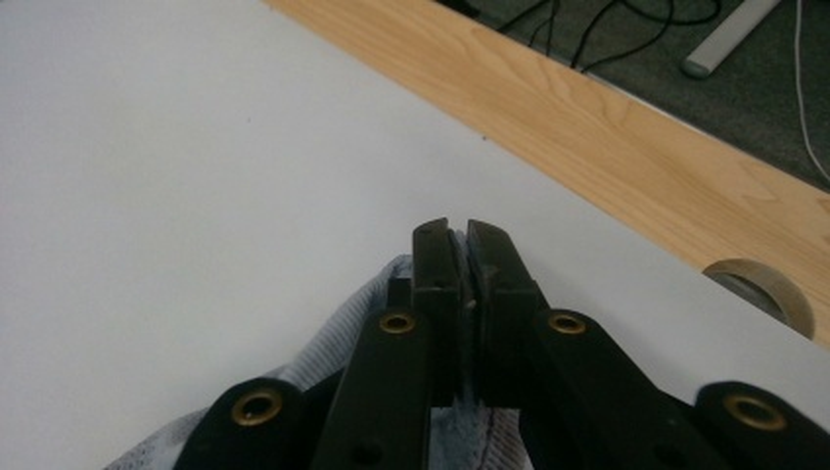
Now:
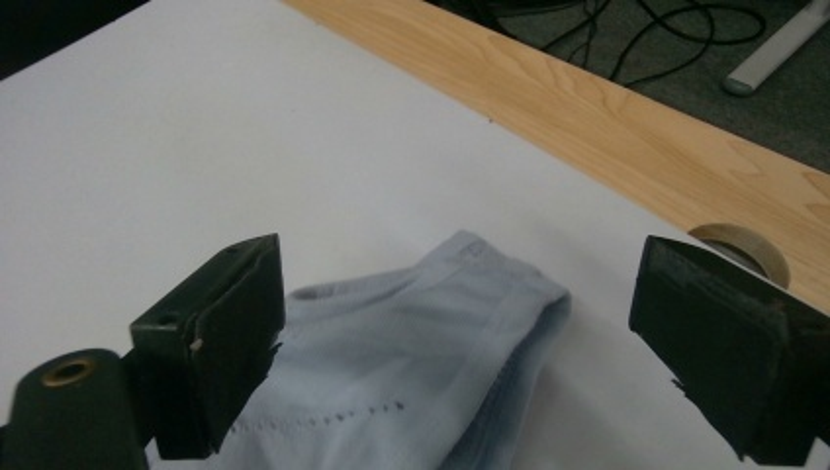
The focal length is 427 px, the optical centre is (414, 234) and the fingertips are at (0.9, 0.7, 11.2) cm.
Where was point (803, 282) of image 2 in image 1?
[828, 328]
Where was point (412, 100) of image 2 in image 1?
[390, 109]
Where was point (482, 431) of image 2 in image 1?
out of view
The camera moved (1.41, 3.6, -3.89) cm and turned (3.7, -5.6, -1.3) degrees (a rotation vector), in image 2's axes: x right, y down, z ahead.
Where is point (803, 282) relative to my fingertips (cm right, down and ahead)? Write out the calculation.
In image 1: (828, 328)
Lens distortion: small
With the camera's turn undone = (828, 328) rotated by (-3.7, 5.6, 1.3) degrees = (924, 381)
Disparity in x = 924 - 803 = 121 px
Pixels from centre = 924 - 414 = 510 px
Depth = (focal length * move right - pixels from centre * move ahead) / disparity = (427 * 1.41 - 510 * (-3.89)) / 121 = (602.07 - (-1983.9)) / 121 = 2585.97 / 121 = 21.4 cm
Right of the camera ≈ 19.7 cm
Down from the camera ≈ 2.5 cm
From the fingertips = (right, down, depth) - fingertips = (19.7, 2.5, 21.4) - (0.9, 0.7, 11.2) = (18.8, 1.8, 10.2) cm
If I closed now, would that point be between the fingertips? no
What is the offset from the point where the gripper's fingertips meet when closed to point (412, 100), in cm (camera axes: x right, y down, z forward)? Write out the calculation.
In image 1: (390, 109)
Lens distortion: small
With the camera's turn undone = (390, 109) rotated by (-3.7, 5.6, 1.3) degrees = (434, 138)
Disparity in y = 138 - 100 = 38 px
Pixels from centre = 138 - 234 = -96 px
Depth = (focal length * move down - pixels from centre * move ahead) / disparity = (427 * 3.6 - (-96) * (-3.89)) / 38 = (1537.2 - 373.44) / 38 = 1163.76 / 38 = 30.6 cm
Right of the camera = (x - centre x) * depth / focal length = (412 - 414) * 30.6 / 427 = -0.1 cm
Down from the camera = (y - centre y) * depth / focal length = (100 - 234) * 30.6 / 427 = -9.6 cm
From the fingertips = (right, down, depth) - fingertips = (-0.1, -9.6, 30.6) - (0.9, 0.7, 11.2) = (-1.0, -10.3, 19.4) cm
If I closed now, would that point be between the fingertips? no
